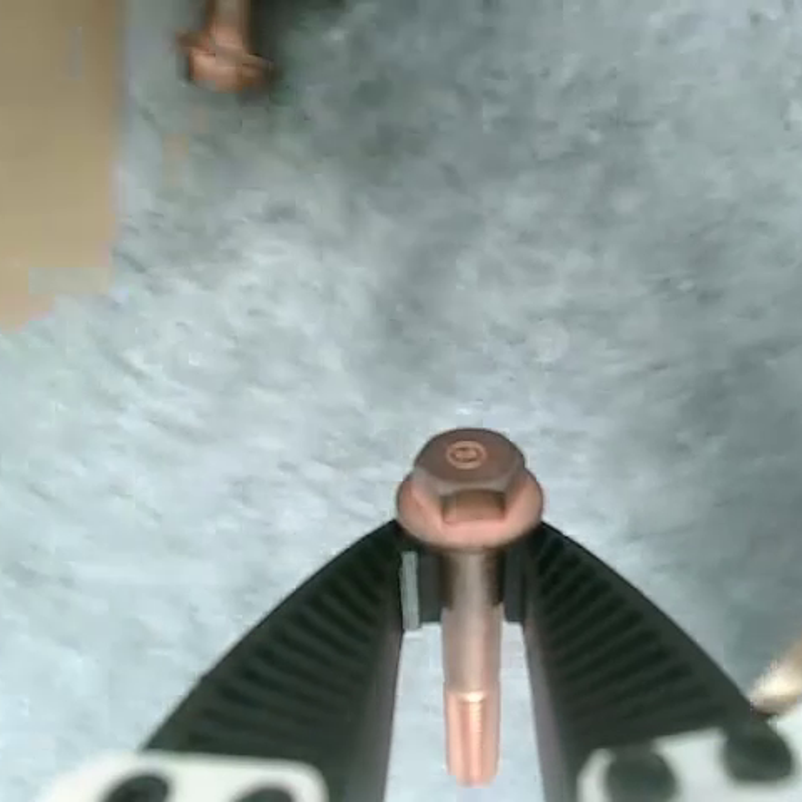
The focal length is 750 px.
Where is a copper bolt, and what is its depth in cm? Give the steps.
Pixel: (218, 50)
Endpoints: (184, 56), (250, 39)
Size in pixels = √((250 − 184)² + (56 − 39)²) = 68 px
Actual size ≈ 1.4 cm
Depth = focal length × actual size / size in pixels = 750 × 1.4 / 68 = 15.4 cm
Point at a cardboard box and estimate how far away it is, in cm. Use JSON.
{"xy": [47, 57], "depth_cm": 13.8}
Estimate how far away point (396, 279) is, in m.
0.187
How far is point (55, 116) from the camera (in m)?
0.146
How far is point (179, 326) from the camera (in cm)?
19.1
